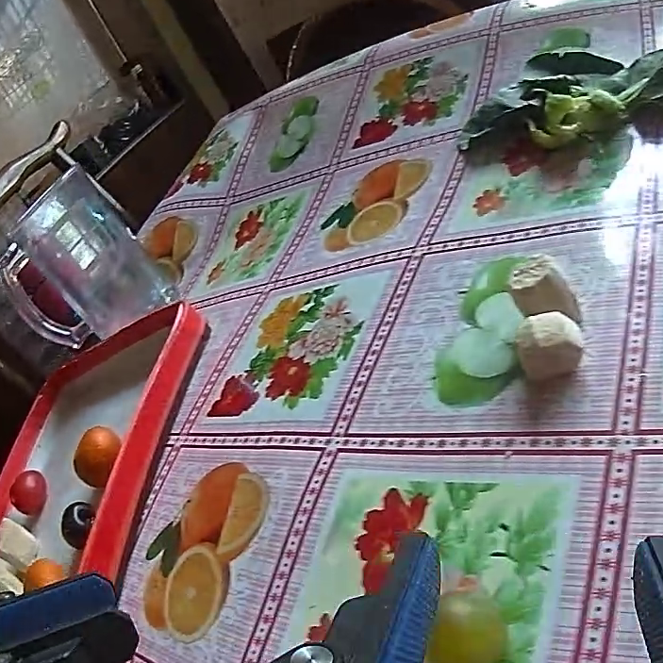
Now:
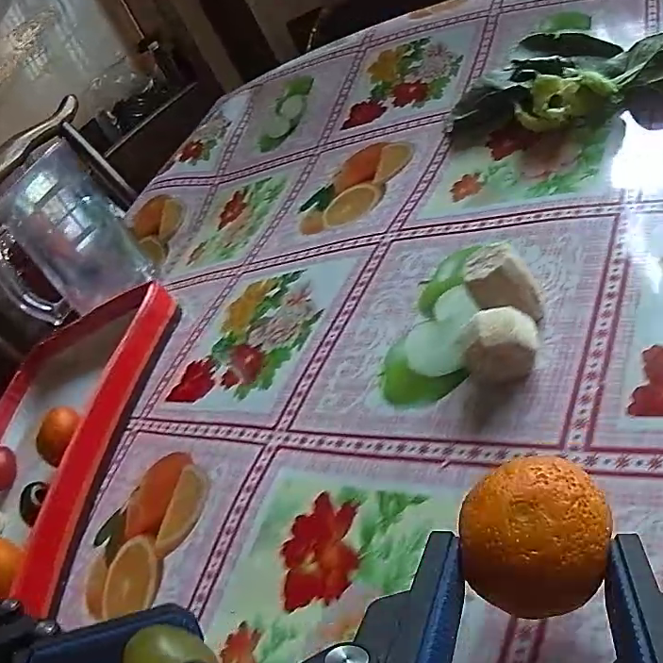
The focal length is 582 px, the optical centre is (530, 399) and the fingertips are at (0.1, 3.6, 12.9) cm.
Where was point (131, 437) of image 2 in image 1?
[174, 452]
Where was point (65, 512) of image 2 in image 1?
[114, 529]
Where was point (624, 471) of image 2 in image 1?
out of view
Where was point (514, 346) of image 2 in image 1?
[568, 346]
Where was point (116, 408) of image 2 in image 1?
[157, 425]
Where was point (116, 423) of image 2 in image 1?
[158, 440]
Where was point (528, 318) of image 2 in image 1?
[572, 320]
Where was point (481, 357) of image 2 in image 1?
[534, 358]
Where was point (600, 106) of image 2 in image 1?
[607, 121]
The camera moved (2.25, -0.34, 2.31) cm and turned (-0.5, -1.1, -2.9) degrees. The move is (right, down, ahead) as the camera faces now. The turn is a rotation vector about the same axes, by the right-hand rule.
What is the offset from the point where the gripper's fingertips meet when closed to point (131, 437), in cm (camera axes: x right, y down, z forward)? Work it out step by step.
Match in image 1: (174, 452)
Lens distortion: too large to triangulate
Estimated depth: about 26.5 cm
Right of the camera: about -21.9 cm
Down from the camera: about 2.1 cm
Offset = (right, down, depth) - fingertips = (-21.9, 2.1, 26.5) - (0.1, 3.6, 12.9) = (-22.0, -1.5, 13.6) cm
Between the fingers? no
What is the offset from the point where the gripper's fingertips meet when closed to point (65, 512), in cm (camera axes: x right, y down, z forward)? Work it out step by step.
Match in image 1: (114, 529)
Lens distortion: too large to triangulate
Estimated depth: about 21.7 cm
Right of the camera: about -23.2 cm
Down from the camera: about 5.6 cm
Offset = (right, down, depth) - fingertips = (-23.2, 5.6, 21.7) - (0.1, 3.6, 12.9) = (-23.3, 2.0, 8.8) cm
Between the fingers? no
